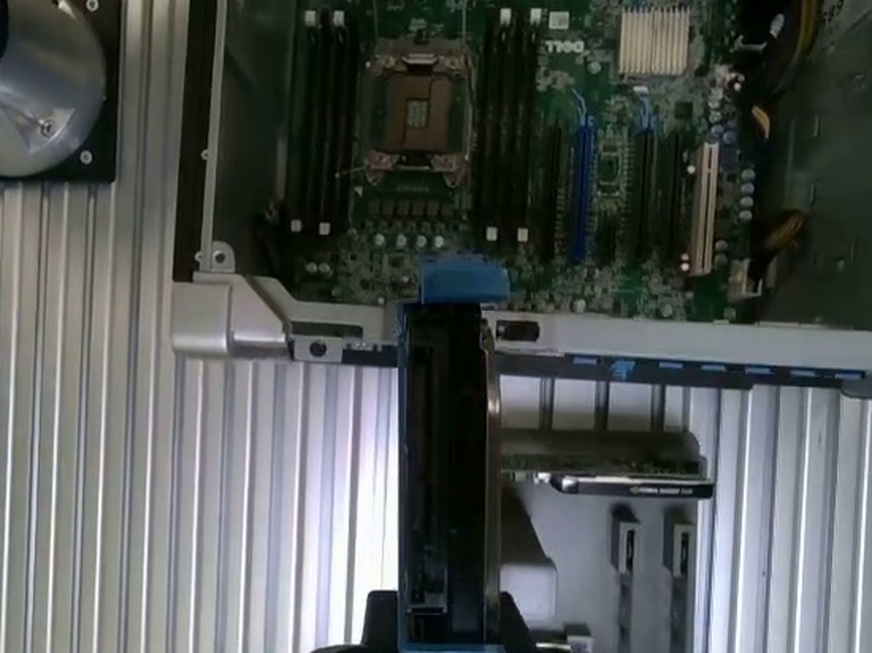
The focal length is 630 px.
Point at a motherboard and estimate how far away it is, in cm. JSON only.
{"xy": [546, 127], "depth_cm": 43.5}
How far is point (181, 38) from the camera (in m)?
0.479
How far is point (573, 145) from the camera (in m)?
0.434
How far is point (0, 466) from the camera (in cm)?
49.8
